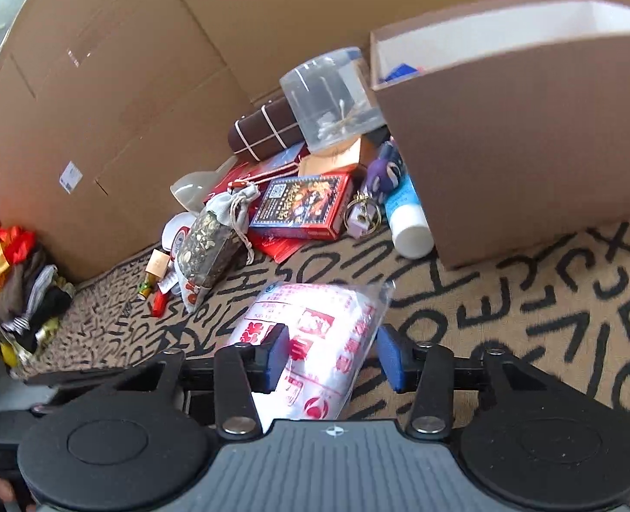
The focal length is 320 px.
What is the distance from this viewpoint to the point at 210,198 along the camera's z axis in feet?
1.27

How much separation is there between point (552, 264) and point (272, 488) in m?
0.18

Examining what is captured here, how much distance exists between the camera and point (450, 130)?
127 millimetres

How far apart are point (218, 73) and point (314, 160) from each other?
0.646ft

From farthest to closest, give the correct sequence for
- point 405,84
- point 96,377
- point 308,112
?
point 308,112 > point 96,377 > point 405,84

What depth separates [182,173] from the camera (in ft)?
1.54

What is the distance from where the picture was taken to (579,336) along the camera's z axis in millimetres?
113

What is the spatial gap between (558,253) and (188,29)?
0.46 metres

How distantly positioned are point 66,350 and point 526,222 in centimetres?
71.8

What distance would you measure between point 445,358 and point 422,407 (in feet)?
0.10

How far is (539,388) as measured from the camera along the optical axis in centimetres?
6.2

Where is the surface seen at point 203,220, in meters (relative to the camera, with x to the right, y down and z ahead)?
(-0.111, -0.035, 0.309)

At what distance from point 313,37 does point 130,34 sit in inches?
10.33

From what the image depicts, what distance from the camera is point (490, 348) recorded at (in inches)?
5.50

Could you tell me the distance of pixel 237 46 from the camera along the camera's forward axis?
13.13 inches

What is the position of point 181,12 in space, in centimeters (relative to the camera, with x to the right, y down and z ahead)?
(-17.7, -31.0, 30.0)

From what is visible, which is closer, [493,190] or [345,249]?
[493,190]

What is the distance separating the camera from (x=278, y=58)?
0.34 m

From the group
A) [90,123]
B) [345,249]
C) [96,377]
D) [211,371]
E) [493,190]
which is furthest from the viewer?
[90,123]

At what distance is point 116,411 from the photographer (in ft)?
0.17

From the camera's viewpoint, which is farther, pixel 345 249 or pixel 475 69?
pixel 345 249

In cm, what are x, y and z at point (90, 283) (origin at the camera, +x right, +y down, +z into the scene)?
(-57.9, 7.1, 68.6)

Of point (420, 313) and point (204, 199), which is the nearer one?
point (420, 313)
